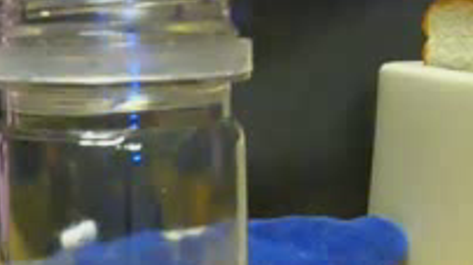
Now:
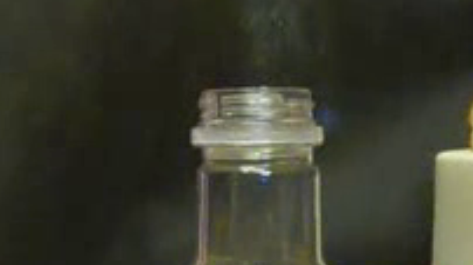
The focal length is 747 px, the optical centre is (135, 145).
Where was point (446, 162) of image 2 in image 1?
[393, 76]
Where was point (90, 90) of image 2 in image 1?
out of view
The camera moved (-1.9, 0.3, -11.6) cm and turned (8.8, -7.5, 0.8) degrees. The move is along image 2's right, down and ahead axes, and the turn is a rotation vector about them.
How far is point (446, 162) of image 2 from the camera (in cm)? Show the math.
Match in image 1: (393, 76)
Lens distortion: too large to triangulate
Estimated depth ≈ 56.8 cm
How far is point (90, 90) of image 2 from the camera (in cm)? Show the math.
Match in image 1: out of view, so can't triangulate
Estimated depth ≈ 58.8 cm
